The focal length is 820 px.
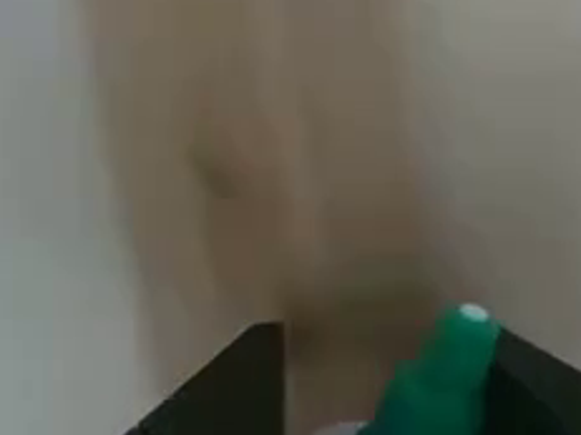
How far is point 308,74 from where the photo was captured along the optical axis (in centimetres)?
10.0

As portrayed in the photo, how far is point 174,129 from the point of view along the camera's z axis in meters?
0.104

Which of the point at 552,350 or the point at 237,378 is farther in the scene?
the point at 552,350

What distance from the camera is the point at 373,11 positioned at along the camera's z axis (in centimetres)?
9.6

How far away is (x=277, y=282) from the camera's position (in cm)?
11.0

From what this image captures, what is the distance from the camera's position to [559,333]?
10.8cm

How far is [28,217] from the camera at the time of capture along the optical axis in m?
0.111

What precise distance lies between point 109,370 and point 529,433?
0.203 ft

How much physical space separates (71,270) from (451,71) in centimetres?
5.7

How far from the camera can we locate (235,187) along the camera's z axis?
0.348 ft

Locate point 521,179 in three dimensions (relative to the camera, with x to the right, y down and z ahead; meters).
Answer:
(0.029, -0.005, 0.102)

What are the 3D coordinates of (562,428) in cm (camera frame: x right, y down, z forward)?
(2.5, 1.9, 7.5)

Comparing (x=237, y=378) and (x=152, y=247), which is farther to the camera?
(x=152, y=247)

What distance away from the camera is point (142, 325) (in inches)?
4.51

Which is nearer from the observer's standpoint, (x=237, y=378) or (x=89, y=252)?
(x=237, y=378)

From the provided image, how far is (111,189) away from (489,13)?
5.2 centimetres

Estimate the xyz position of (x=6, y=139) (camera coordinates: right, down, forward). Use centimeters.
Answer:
(-3.7, -1.0, 10.7)

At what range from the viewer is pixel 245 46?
99 millimetres

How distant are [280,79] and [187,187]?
1.9cm

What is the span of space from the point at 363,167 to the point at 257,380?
1.23 inches

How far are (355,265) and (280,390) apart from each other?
0.024 metres
